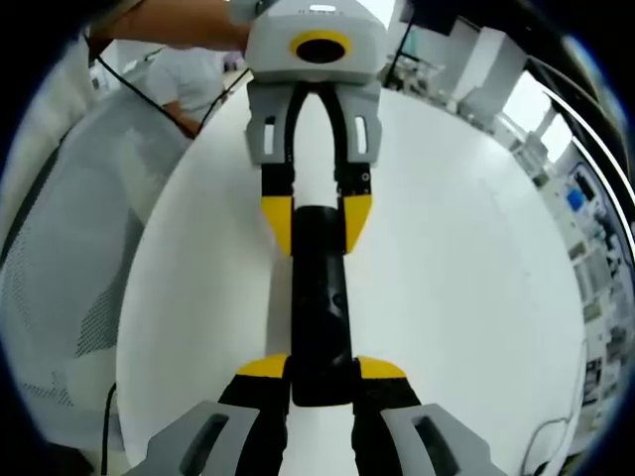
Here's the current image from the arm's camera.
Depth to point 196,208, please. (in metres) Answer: 0.202
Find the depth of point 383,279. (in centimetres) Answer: 19.6
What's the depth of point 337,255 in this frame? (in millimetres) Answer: 143
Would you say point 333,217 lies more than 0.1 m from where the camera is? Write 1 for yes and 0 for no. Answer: 1
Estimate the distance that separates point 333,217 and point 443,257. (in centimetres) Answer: 15.6
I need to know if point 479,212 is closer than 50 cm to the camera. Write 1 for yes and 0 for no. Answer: 1
